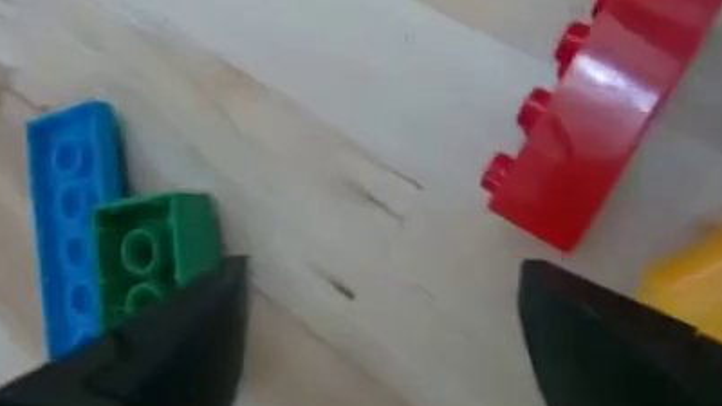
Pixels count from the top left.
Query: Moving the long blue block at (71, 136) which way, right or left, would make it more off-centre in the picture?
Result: Left
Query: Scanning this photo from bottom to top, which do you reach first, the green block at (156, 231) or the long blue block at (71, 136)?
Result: The green block
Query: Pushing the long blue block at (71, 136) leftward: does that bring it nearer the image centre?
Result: No
